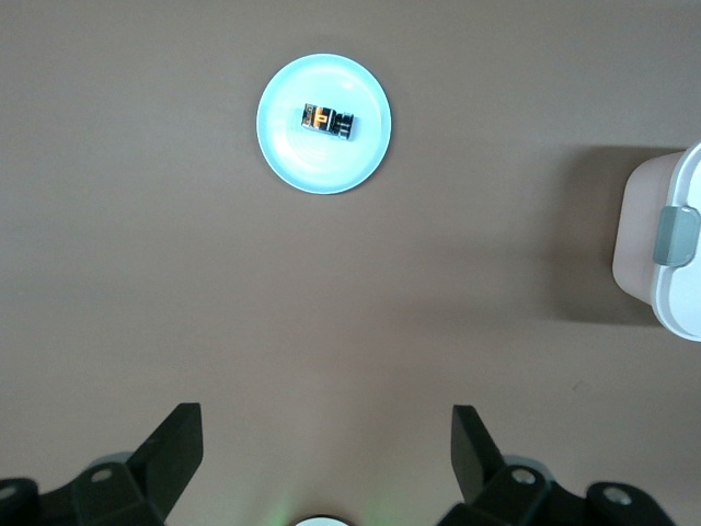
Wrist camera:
For my lab report, what is the width of the light blue plate near (320, 163) (cm)? Number only.
18.4
